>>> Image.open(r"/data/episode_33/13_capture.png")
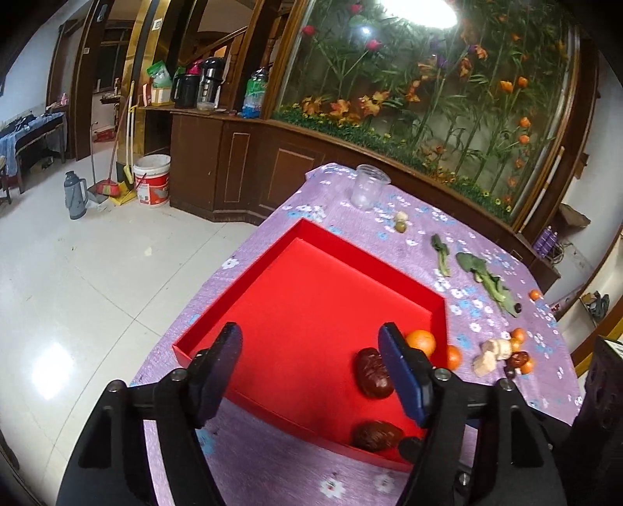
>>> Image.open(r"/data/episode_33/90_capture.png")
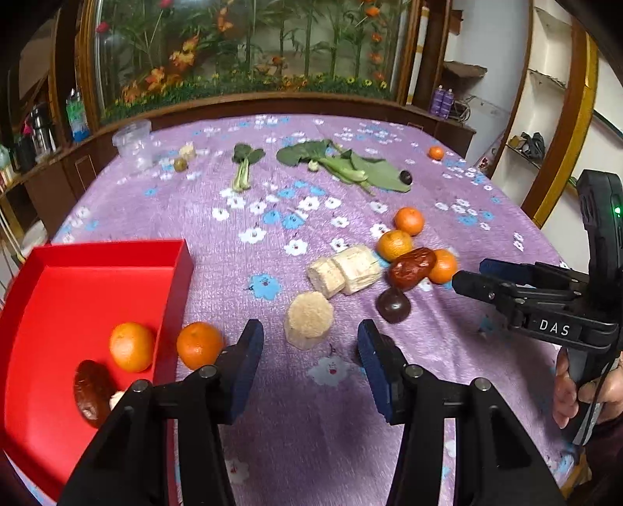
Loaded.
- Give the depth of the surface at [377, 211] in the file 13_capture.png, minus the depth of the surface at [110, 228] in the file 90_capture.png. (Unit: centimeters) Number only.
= 30.3
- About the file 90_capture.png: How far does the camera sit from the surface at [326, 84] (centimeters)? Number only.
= 105.8
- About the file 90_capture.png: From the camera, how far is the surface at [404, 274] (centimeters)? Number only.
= 18.4
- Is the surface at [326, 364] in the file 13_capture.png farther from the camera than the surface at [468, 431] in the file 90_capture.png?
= yep
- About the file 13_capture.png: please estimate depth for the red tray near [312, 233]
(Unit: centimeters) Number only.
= 32.5
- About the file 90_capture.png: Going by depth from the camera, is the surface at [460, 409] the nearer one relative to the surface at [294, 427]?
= yep
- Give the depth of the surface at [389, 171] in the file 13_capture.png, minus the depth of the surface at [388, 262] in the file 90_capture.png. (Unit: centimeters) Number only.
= 102.6
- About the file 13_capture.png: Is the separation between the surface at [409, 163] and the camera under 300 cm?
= yep
